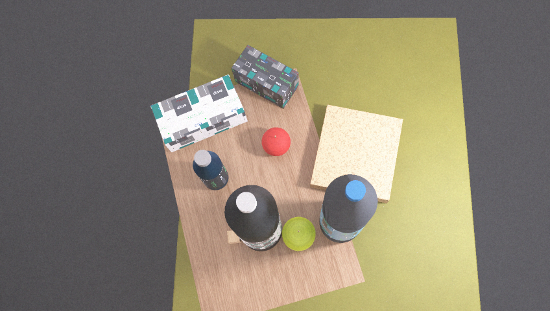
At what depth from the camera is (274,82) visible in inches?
42.64

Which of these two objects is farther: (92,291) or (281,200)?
(92,291)

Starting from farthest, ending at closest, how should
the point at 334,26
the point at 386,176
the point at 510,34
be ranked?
the point at 510,34, the point at 334,26, the point at 386,176

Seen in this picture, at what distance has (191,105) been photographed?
1.091 metres

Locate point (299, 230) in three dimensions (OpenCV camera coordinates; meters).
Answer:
(0.049, 0.147, 1.002)

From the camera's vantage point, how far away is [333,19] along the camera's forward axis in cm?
120.0

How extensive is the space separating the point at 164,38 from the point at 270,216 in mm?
1376

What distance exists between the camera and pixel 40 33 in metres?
2.042

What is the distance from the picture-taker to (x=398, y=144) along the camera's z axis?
1075 mm

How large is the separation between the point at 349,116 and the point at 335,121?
32mm

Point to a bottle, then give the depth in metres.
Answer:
[254, 217], 0.799 metres

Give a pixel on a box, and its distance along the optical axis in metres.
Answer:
[357, 149], 1.076 metres

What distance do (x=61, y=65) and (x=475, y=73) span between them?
1.586m

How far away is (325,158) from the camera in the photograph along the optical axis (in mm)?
1074

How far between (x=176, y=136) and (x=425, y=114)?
0.543 m

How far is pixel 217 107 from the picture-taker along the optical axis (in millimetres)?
1087

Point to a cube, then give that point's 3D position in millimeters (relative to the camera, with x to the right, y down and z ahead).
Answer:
(233,237), at (-86, 168, 1044)

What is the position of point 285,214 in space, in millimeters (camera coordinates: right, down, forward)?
(23, 124, 1076)

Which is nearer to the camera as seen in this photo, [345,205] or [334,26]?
[345,205]

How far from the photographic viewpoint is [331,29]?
1.193 metres
